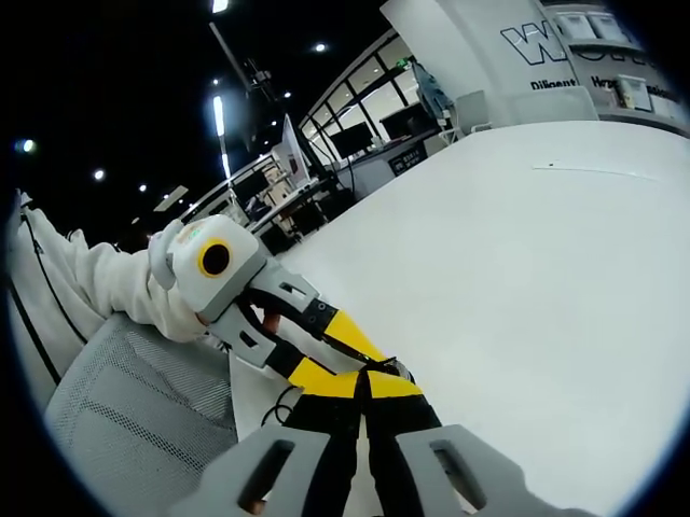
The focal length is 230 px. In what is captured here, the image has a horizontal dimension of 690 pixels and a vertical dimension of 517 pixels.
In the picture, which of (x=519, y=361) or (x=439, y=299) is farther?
(x=439, y=299)

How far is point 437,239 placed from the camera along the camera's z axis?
0.909ft

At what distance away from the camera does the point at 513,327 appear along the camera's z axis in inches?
5.06

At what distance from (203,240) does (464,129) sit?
239.1 cm

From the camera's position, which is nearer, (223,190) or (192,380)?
(192,380)

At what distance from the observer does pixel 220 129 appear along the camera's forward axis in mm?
2603

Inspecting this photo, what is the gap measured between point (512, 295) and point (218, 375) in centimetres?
36.2

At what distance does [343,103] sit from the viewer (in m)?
3.59

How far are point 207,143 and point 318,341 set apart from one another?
4.42m

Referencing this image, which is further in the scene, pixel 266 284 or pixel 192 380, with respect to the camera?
pixel 192 380

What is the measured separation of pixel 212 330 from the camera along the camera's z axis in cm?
15.6

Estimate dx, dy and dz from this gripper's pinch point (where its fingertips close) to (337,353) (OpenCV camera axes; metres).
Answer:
(-0.018, 0.021, 0.076)

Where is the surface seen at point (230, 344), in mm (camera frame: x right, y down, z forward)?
(-95, 61, 150)

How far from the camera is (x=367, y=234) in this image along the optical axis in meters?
0.41

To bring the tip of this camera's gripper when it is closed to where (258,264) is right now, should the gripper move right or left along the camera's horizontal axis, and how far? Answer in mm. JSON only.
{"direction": "left", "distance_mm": 84}

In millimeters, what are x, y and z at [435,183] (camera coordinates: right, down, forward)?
(183, -183, 467)

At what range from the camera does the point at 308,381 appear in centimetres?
13.1

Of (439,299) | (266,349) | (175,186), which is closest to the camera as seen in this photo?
(266,349)

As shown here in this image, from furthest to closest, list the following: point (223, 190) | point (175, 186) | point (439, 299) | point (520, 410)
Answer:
point (223, 190), point (175, 186), point (439, 299), point (520, 410)

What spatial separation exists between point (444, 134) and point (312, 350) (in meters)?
2.35

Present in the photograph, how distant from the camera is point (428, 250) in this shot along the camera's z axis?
10.51 inches

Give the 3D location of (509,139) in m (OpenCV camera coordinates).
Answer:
(0.489, -0.394, 0.512)

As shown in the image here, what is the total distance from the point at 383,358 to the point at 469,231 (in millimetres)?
195

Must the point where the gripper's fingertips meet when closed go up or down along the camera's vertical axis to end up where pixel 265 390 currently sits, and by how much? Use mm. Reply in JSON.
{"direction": "down", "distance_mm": 70}

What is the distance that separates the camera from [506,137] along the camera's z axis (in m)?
0.55

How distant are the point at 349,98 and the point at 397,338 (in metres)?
4.50

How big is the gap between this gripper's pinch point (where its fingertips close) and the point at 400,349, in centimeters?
5.8
